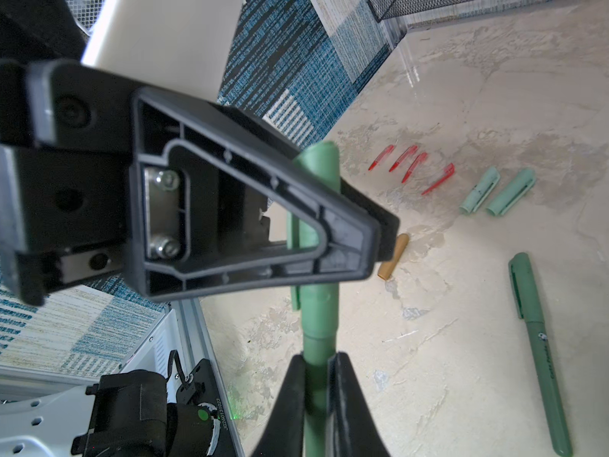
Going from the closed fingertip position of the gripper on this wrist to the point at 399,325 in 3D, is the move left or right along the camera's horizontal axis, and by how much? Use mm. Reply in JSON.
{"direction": "right", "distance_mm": 98}

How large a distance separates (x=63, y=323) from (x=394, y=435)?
2.002 feet

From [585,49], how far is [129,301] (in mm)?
829

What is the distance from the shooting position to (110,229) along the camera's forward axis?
0.091 meters

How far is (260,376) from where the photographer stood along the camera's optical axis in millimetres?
352

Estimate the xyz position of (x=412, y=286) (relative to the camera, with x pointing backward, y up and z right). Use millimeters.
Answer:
(-283, -61, 122)

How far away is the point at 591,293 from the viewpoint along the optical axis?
7.52 inches

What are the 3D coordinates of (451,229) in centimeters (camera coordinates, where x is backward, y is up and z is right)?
(-28.5, -0.1, 16.9)

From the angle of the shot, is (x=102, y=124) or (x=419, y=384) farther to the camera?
(x=419, y=384)

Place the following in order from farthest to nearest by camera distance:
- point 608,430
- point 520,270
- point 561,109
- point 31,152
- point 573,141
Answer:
point 561,109, point 573,141, point 520,270, point 608,430, point 31,152

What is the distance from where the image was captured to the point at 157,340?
55.2cm

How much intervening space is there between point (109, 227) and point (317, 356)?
0.264 ft

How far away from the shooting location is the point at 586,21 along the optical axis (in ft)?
0.997

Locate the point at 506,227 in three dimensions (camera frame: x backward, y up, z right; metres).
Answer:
(-0.251, 0.001, 0.206)

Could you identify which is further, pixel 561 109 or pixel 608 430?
pixel 561 109

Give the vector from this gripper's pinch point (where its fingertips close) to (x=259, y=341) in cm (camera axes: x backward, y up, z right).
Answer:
(-28.9, -10.5, -7.0)

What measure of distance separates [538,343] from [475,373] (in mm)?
54

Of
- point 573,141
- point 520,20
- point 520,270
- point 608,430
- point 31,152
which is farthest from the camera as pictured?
point 520,20

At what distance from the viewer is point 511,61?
0.347m

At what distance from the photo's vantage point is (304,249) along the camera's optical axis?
76 mm

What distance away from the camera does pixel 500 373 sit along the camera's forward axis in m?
0.203

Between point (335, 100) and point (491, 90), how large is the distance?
34.5 cm

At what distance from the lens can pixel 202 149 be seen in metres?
0.079

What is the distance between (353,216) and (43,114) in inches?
3.26

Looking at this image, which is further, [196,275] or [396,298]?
[396,298]

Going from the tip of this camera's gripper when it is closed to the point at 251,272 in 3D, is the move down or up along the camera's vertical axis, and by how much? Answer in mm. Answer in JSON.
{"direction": "up", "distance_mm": 36}

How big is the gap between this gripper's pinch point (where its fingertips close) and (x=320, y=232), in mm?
54
